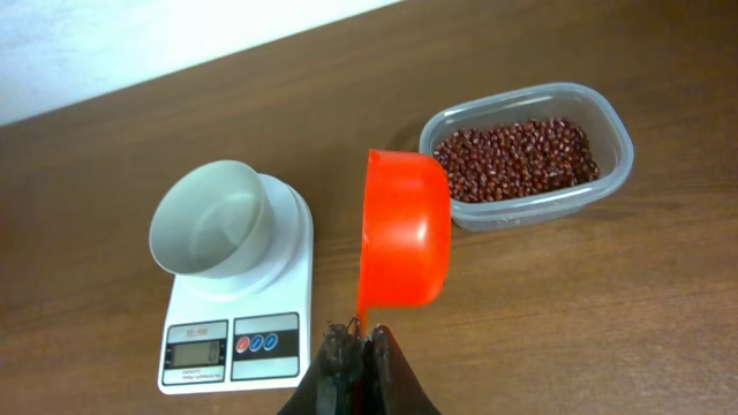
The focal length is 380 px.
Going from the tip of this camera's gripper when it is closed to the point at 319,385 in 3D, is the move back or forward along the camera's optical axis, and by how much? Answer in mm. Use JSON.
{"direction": "back", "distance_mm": 32}

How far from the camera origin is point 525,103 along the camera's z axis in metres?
0.340

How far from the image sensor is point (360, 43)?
55.2cm

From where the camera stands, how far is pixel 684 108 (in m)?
0.369

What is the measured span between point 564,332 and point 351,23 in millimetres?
512

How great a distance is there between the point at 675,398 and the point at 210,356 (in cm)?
37.6

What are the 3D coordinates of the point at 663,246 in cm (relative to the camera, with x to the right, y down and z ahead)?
(25.1, 3.3, 31.3)

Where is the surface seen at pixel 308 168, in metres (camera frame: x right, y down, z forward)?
(-0.070, -0.046, 0.456)

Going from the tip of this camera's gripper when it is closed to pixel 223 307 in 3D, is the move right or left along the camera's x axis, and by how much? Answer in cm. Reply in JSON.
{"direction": "left", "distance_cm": 13.9}

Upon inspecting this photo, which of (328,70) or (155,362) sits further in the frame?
(328,70)

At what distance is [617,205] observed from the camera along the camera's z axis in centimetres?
33.9

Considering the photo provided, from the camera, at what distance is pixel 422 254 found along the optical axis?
90 millimetres

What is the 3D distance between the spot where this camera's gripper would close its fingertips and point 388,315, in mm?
259

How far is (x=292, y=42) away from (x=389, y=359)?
61.4cm

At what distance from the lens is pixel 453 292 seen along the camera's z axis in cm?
33.9

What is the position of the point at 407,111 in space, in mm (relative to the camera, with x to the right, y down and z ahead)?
(52, -118, 461)

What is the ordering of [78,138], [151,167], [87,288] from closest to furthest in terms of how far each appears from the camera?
[87,288]
[151,167]
[78,138]

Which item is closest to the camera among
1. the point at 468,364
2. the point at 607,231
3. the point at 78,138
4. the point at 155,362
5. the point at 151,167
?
the point at 468,364

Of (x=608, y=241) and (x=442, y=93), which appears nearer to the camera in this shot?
(x=608, y=241)

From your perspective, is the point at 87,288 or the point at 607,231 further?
the point at 87,288

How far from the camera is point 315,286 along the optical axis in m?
0.377

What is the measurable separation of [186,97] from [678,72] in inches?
25.71

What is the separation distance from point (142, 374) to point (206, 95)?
40.4cm

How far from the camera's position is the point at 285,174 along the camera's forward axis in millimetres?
462

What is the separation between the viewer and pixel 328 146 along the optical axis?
46.6cm

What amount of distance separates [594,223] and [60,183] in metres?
0.720

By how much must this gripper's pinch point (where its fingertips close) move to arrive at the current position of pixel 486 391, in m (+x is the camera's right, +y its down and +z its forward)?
(0.095, 0.111, 0.200)
